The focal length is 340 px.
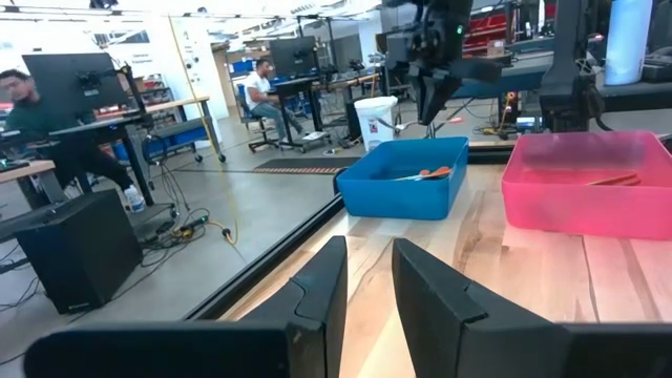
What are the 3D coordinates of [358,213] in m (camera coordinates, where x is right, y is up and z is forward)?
(0.033, -0.036, 0.577)

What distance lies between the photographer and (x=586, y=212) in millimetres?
402

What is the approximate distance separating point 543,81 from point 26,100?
10.416 ft

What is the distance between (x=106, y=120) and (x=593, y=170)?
319.3 centimetres

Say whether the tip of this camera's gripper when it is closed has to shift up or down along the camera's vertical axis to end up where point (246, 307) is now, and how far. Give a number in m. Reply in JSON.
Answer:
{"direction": "down", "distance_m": 0.117}

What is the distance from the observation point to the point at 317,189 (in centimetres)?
335.4

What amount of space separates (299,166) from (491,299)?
4209mm

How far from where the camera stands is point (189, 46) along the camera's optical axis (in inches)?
204.91

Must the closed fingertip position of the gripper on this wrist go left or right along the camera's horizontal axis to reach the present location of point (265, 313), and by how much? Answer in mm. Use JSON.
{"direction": "left", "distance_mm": 23}

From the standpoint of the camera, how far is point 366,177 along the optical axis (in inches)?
26.76

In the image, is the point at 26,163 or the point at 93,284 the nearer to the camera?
the point at 93,284

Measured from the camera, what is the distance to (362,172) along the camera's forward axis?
0.666 m

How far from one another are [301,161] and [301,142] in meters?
0.617

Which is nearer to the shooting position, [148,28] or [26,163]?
[26,163]

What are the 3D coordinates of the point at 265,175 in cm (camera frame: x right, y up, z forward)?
(-89.0, 19.8, 409.8)

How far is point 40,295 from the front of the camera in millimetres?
2358

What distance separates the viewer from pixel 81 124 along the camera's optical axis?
8.440 feet

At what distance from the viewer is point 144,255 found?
267.0 cm

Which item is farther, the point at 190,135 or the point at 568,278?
the point at 190,135

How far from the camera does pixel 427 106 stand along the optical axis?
504mm

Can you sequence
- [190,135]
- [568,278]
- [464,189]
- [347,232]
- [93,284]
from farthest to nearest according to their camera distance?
1. [190,135]
2. [93,284]
3. [464,189]
4. [347,232]
5. [568,278]

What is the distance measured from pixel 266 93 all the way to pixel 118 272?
126.10 inches

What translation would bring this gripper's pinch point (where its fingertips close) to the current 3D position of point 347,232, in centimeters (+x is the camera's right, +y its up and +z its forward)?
(0.2, -4.4, 42.4)

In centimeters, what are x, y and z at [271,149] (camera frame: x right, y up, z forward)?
(-105.0, 66.3, 528.4)

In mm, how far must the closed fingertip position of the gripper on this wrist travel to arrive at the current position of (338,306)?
42

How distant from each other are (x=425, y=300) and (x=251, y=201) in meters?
3.407

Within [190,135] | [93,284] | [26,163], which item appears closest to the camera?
[93,284]
